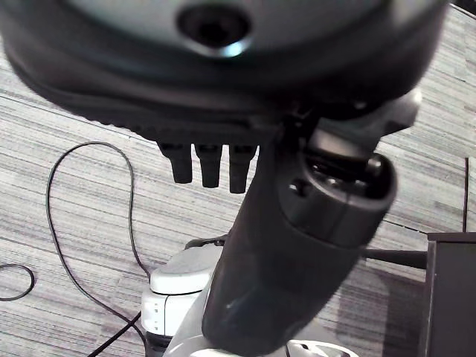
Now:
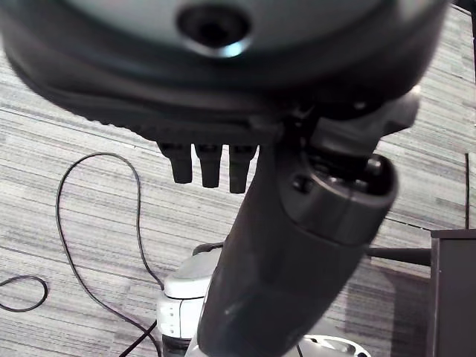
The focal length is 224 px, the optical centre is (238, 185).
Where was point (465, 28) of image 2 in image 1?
on the gripper
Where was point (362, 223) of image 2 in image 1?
[359, 224]
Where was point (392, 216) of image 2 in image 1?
[389, 218]
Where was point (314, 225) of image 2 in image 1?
[311, 224]
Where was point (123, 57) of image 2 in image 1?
on the gripper
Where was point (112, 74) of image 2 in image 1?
on the gripper
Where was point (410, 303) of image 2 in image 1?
[403, 306]
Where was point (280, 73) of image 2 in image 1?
on the gripper
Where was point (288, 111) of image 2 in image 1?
on the gripper
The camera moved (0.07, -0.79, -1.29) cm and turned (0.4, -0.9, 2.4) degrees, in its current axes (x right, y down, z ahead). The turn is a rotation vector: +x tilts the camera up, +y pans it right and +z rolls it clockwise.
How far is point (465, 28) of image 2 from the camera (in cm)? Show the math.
In image 1: it moves with the camera, so can't triangulate
Depth by eye ≈ 4.0 cm
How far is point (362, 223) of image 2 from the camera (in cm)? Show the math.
In image 1: (359, 224)
Lens distortion: small
Corrected for the turn = (359, 224) rotated by (-0.4, 0.9, -2.4) degrees = (365, 221)
Parallax in x = 365 - 362 = 3 px, too small to triangulate
Depth by eye ≈ 56.8 cm
